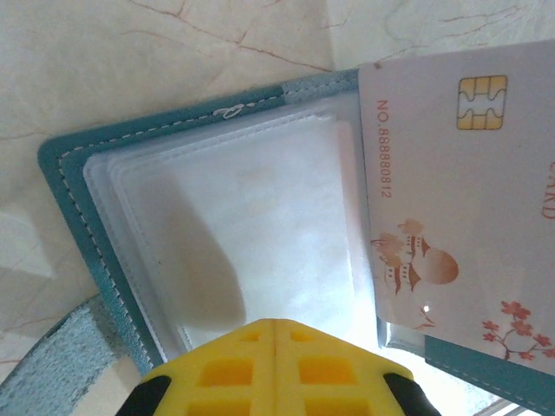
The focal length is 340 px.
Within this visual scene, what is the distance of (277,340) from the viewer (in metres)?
0.077

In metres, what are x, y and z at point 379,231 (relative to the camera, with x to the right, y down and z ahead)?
(0.033, 0.007, 0.105)

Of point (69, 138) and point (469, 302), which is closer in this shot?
point (69, 138)

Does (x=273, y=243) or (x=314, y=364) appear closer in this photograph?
(x=314, y=364)

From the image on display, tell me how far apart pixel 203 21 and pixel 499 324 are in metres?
0.107

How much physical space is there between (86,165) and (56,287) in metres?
0.035

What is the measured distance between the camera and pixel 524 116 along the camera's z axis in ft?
0.220

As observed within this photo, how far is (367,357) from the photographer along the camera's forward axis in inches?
2.70

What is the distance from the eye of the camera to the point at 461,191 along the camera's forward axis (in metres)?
0.082

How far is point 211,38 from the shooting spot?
78 millimetres

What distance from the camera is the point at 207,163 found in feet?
0.261

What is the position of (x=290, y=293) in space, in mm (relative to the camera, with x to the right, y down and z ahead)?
(5, 25, 102)

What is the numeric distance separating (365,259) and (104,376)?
0.285ft

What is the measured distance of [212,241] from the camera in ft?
0.281

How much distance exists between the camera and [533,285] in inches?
3.16

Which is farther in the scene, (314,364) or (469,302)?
(469,302)

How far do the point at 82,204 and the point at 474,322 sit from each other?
4.17 inches

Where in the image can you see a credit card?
(459, 199)
